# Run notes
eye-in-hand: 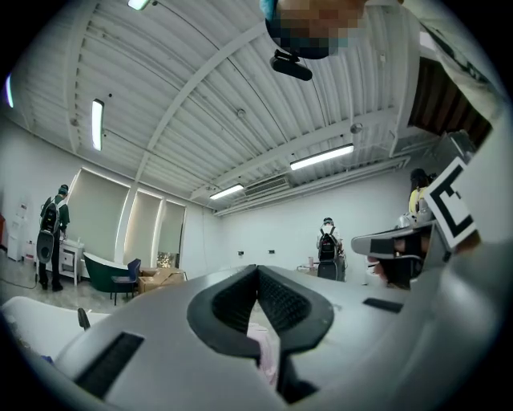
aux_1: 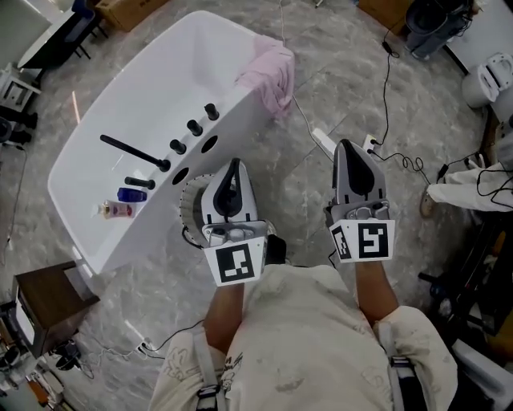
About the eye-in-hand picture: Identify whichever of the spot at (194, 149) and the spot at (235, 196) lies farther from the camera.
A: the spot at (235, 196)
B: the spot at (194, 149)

A

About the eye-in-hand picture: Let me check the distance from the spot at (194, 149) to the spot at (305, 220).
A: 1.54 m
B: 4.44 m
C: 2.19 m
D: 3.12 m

D

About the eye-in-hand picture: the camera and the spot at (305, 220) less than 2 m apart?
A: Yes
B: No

B

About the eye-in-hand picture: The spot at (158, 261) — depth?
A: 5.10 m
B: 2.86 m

B

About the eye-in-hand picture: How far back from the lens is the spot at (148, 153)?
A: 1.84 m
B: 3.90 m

A

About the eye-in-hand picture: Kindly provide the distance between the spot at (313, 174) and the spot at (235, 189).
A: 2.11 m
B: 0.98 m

A

